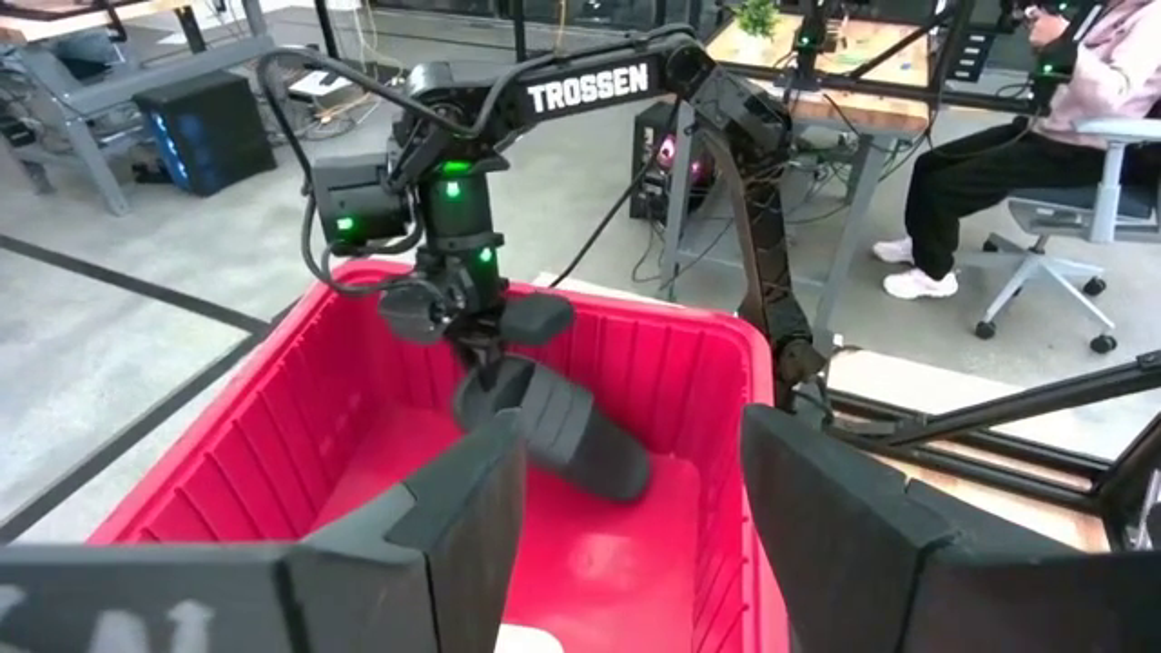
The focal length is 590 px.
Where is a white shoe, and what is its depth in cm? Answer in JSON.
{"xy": [909, 283], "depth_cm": 235.3}
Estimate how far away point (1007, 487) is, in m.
0.663
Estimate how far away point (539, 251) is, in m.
2.531
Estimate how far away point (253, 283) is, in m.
2.366
